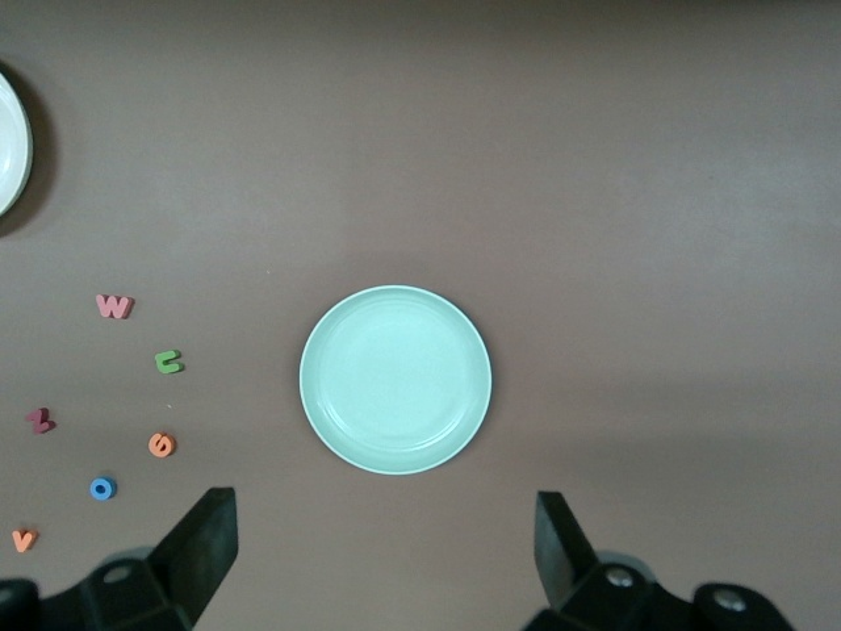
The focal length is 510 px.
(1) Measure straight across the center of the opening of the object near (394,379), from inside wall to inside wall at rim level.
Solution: around 18.7 centimeters
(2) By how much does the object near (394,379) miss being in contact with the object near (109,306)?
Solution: around 20.0 centimeters
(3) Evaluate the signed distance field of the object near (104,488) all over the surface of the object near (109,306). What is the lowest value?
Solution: around 18.0 centimeters
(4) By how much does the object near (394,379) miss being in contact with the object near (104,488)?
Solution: around 24.2 centimeters
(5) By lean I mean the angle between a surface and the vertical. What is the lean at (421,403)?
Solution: around 89 deg
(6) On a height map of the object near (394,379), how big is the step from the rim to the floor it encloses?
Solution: around 1.8 centimeters
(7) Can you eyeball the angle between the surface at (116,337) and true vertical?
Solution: around 90 deg
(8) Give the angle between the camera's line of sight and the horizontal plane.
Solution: around 84 deg
